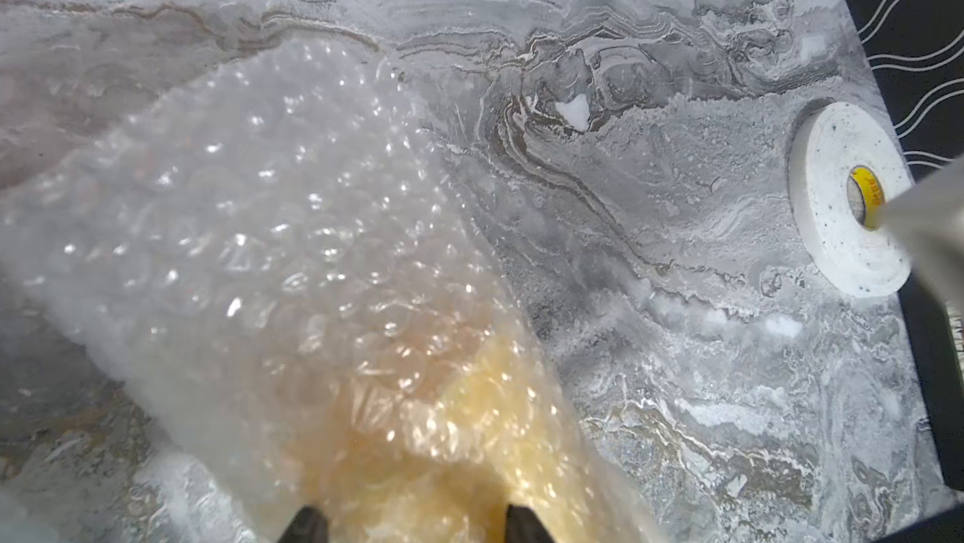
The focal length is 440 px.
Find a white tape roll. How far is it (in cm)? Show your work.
Pixel: (842, 145)
Endpoints: (850, 104), (850, 294)
Apparent size = 294 - 104 = 190 px
Actual size ≈ 12.3 cm
Depth = focal length · actual size / apparent size = 440 · 12.3 / 190 = 28.5 cm
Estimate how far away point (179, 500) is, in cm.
14.5
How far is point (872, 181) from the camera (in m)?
0.301
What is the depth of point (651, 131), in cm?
24.2
